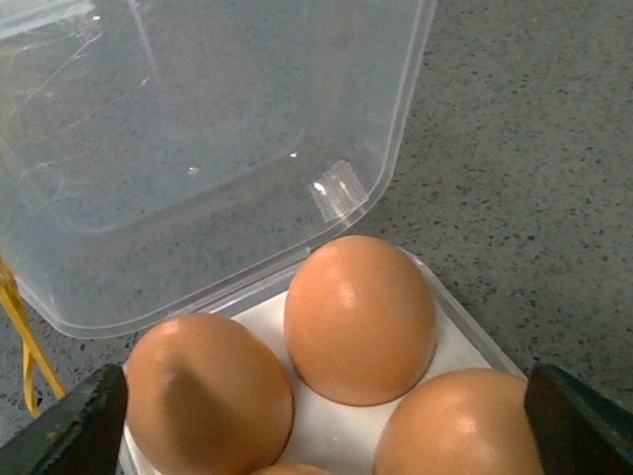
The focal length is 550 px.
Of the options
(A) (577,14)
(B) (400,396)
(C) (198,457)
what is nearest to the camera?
(C) (198,457)

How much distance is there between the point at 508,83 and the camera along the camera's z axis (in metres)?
0.279

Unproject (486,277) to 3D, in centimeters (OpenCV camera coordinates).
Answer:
(6.1, 1.5, 20.2)

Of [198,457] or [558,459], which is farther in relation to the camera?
[198,457]

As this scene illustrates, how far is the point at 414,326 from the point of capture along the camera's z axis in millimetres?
135

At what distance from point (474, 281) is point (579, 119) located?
0.352ft

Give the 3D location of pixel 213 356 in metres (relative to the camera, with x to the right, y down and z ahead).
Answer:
(-0.023, 0.027, 0.120)

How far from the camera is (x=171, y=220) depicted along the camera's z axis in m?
0.230

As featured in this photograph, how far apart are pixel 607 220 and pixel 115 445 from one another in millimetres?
196

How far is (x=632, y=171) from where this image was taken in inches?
9.14

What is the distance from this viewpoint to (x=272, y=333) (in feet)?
0.499

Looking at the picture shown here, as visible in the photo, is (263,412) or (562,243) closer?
(263,412)

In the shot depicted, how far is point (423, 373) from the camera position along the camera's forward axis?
0.145 m

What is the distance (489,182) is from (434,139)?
3.5cm

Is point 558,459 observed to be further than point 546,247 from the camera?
No

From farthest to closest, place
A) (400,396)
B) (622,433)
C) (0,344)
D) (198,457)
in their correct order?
1. (0,344)
2. (400,396)
3. (198,457)
4. (622,433)

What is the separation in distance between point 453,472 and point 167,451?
0.061 meters

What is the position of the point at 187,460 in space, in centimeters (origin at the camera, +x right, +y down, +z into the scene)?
(-2.9, 5.0, 11.6)

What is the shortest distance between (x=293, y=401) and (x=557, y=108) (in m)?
0.198

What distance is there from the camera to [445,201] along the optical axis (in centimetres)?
22.9

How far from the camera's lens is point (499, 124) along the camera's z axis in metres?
0.258

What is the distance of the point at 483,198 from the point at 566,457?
148 millimetres

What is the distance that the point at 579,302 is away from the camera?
7.57 inches
